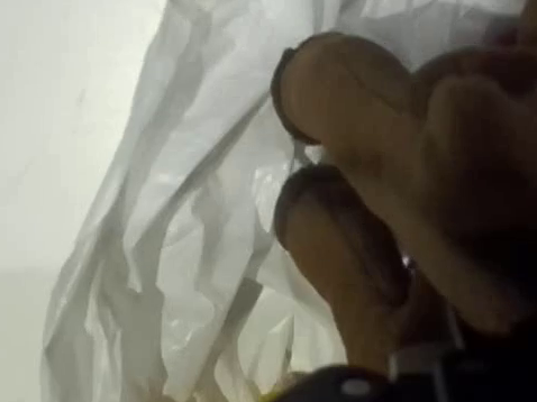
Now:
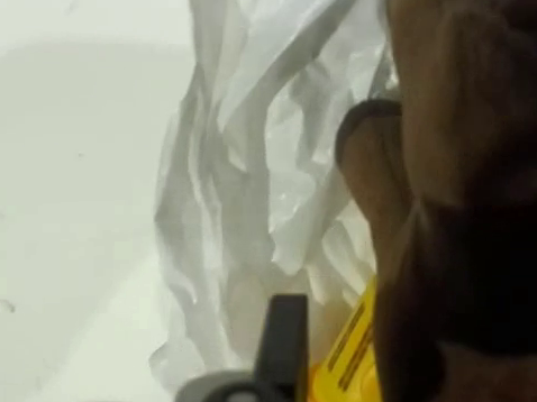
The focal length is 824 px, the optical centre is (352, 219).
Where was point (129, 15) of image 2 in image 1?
out of view
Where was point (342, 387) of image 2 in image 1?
out of view
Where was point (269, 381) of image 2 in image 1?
on the gripper
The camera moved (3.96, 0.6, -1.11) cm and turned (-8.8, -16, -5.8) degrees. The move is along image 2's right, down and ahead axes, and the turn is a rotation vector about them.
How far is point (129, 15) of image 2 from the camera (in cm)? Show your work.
In image 1: out of view, so can't triangulate
Depth by eye ~ 31.4 cm
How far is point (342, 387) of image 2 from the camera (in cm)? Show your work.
In image 1: out of view, so can't triangulate
Depth by eye ~ 28.0 cm
